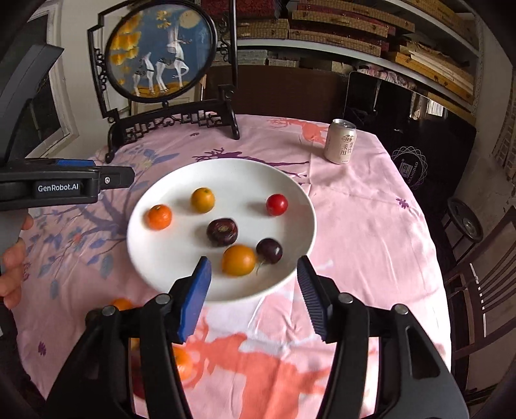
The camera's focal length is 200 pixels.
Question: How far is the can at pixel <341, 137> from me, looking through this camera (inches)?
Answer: About 14.3 in

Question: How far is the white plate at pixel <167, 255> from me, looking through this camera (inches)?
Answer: About 9.3 in

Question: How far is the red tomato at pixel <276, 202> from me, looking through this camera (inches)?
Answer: About 10.7 in

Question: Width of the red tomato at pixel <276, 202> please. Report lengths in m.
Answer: About 0.030 m

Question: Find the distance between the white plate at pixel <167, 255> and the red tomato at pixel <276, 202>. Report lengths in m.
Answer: About 0.164 m

